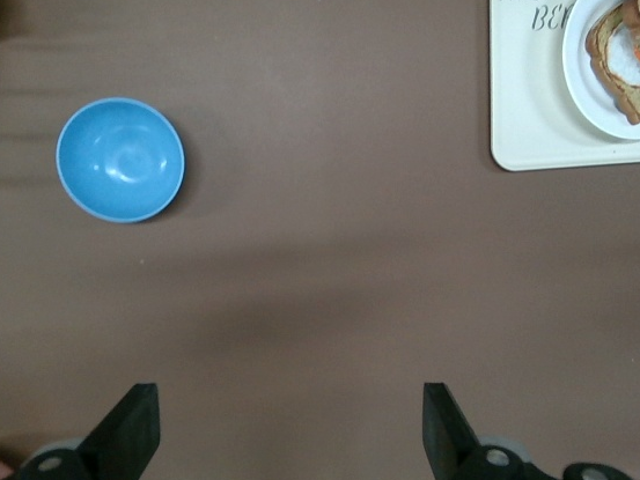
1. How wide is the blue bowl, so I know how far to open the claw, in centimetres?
13.3 centimeters.
